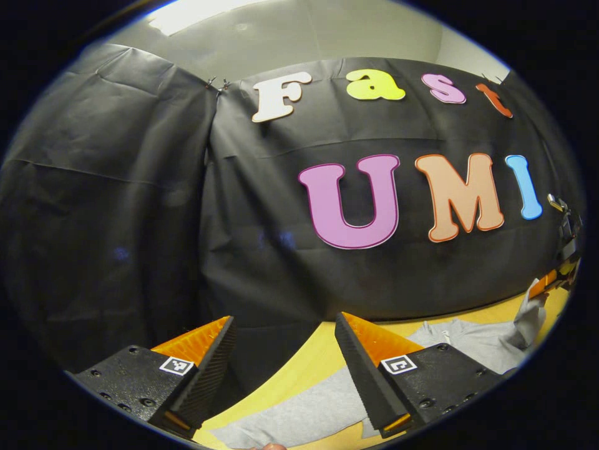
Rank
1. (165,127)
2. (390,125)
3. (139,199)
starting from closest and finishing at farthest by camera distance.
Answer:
(139,199) → (165,127) → (390,125)

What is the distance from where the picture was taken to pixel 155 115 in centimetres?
43.0

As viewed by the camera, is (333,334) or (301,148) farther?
(301,148)

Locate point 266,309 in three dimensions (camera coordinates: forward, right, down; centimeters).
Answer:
(64.6, -11.3, 34.2)

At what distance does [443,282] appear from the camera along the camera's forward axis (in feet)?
1.694

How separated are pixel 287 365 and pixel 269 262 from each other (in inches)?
15.24

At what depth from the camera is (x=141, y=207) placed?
0.397 meters

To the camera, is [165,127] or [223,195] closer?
[165,127]

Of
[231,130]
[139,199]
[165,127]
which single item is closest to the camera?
[139,199]

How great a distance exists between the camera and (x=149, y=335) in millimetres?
321

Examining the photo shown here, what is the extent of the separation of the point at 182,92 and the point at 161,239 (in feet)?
2.226

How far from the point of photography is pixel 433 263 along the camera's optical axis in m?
0.526

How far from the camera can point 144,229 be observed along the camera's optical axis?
40.1cm

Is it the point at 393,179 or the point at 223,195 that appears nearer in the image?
the point at 393,179

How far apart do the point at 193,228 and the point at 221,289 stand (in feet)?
0.855

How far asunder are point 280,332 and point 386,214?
0.590 m

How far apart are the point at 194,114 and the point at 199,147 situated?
0.184m

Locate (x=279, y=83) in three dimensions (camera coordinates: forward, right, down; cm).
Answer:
(70.8, -8.0, -75.1)

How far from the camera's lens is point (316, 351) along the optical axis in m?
0.458

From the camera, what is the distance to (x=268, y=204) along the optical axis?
26.26 inches

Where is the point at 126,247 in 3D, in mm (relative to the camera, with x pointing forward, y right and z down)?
(339, -406, 60)

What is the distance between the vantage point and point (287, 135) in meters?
0.668

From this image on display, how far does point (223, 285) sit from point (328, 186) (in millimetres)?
520
